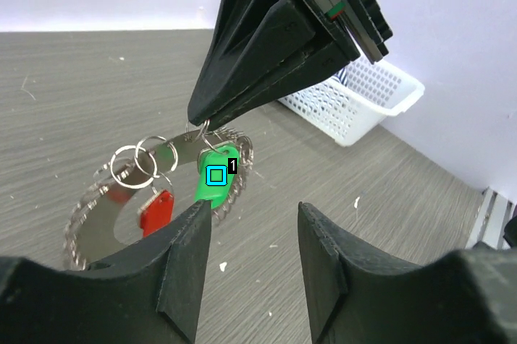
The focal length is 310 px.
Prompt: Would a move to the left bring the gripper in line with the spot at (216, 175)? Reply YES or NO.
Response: YES

